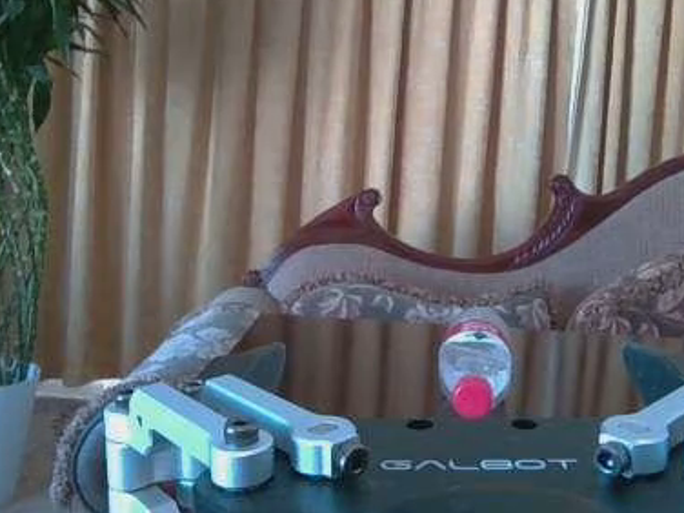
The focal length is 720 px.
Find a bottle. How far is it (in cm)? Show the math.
Position in the image: (475, 359)
Opposite edges: (439, 362), (512, 362)
Apparent span = 512 - 439 = 73 px
Real span ≈ 6.5 cm
Depth = focal length × real span / apparent span = 720 × 6.5 / 73 = 64.1 cm
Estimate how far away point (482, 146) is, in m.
2.608
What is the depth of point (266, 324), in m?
0.872
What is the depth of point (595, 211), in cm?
213.2
